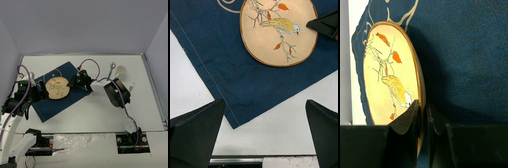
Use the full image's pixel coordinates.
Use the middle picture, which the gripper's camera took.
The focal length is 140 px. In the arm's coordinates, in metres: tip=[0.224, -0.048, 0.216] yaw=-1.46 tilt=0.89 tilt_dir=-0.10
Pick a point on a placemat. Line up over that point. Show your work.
Placemat: pixel (229, 69)
Going straight down, the gripper lands at: (248, 91)
Offset right in the picture ≈ -0.045 m
Offset up in the picture ≈ 0.053 m
Picture right, in the arm's axes = (cos(yaw), sin(yaw)) = (cos(-1.46), sin(-1.46)) = (0.111, -0.994)
Picture up, in the arm's axes = (-sin(yaw), cos(yaw)) = (0.994, 0.111)
Move = offset right * picture right + offset up * picture up = -0.045 * (0.111, -0.994) + 0.053 * (0.994, 0.111) = (0.048, 0.051) m
New position = tip + move = (0.224, -0.048) + (0.048, 0.051) = (0.272, 0.003) m
Length of the move = sqrt(0.048^2 + 0.051^2) = 0.070 m
Lined up to begin with (within 0.02 m)? 0.070 >= 0.02, so no
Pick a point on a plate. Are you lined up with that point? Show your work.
Plate: pixel (277, 29)
Going straight down, the gripper lands at: (248, 91)
Offset right in the picture ≈ 0.071 m
Offset up in the picture ≈ 0.155 m
Picture right, in the arm's axes = (cos(yaw), sin(yaw)) = (cos(-1.46), sin(-1.46)) = (0.111, -0.994)
Picture up, in the arm's axes = (-sin(yaw), cos(yaw)) = (0.994, 0.111)
Move = offset right * picture right + offset up * picture up = 0.071 * (0.111, -0.994) + 0.155 * (0.994, 0.111) = (0.162, -0.053) m
New position = tip + move = (0.224, -0.048) + (0.162, -0.053) = (0.386, -0.101) m
Length of the move = sqrt(0.162^2 + (-0.053)^2) = 0.170 m
Lined up (within 0.02 m)? 0.170 >= 0.02, so no
